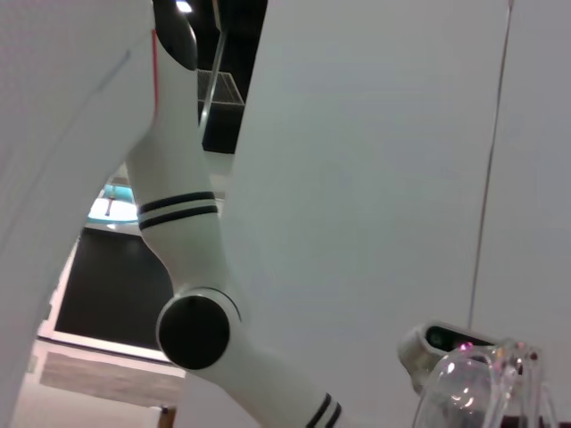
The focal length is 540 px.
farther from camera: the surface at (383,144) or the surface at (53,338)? The surface at (53,338)
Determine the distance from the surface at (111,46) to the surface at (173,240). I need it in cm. ~17.7 cm
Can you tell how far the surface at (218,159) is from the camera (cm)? ~432.1 cm
